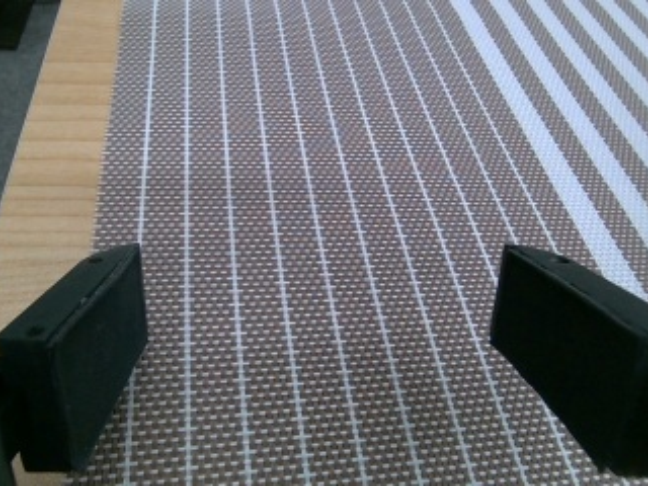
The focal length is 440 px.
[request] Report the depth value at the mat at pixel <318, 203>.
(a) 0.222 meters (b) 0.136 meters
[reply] b
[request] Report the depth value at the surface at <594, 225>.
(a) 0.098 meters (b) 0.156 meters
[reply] b
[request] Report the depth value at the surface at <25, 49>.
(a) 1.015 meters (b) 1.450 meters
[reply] a
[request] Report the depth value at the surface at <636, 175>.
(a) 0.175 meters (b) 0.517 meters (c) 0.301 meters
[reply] a
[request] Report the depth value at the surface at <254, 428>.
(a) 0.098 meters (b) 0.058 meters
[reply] a
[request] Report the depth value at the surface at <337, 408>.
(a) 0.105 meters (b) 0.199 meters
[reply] a
